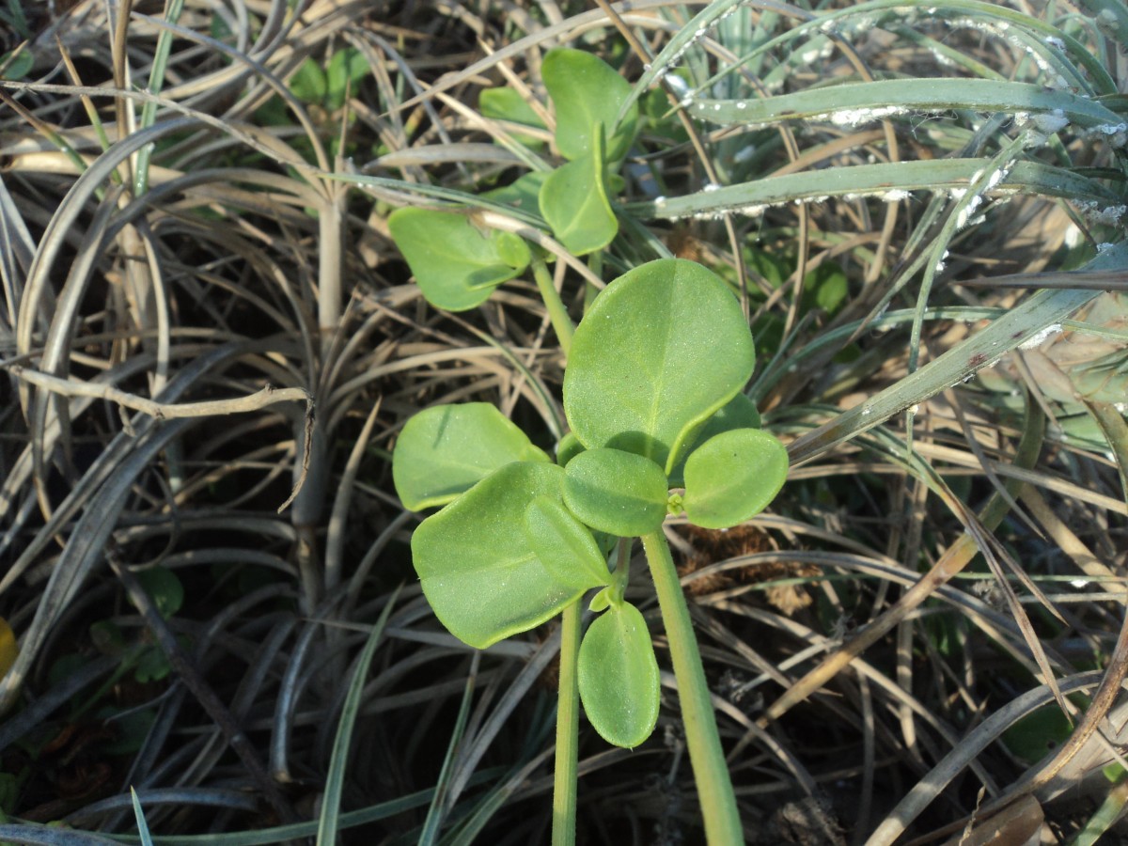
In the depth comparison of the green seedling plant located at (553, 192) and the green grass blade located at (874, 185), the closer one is the green grass blade.
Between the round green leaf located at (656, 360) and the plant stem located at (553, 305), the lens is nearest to the round green leaf.
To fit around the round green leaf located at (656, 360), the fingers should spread 3cm.
